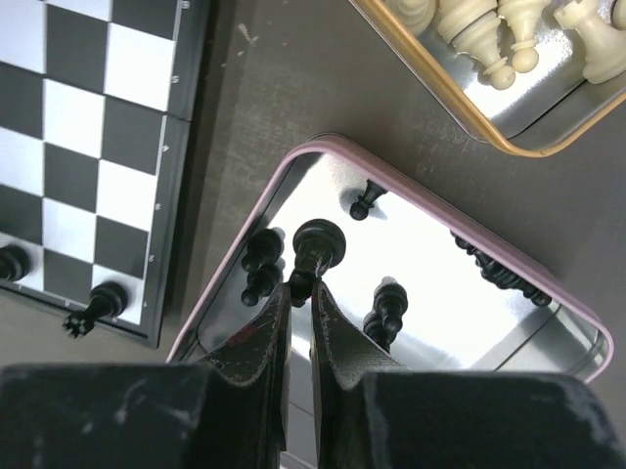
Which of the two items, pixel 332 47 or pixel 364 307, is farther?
pixel 364 307

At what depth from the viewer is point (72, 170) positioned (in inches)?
8.85

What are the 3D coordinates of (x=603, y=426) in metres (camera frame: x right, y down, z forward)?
(0.025, 0.016, 0.033)

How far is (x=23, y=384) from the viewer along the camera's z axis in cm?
3.3

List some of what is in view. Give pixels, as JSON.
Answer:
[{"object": "tin", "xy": [245, 235]}]

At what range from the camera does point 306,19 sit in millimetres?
199

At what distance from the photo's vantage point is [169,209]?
0.23 metres

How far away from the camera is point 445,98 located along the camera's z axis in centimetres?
17.4

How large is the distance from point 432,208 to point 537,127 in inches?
3.07

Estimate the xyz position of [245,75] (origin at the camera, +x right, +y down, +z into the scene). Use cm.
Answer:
(-3.8, -9.0, 21.3)

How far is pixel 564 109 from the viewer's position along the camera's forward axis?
0.18 meters

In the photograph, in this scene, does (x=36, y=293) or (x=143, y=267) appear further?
(x=36, y=293)

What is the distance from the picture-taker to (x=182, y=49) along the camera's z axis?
7.60 inches

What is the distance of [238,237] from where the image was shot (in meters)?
0.19

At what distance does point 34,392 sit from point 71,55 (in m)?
0.23

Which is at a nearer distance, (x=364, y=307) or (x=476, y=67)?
(x=476, y=67)

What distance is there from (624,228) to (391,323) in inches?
5.51

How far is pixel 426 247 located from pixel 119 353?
0.24 m
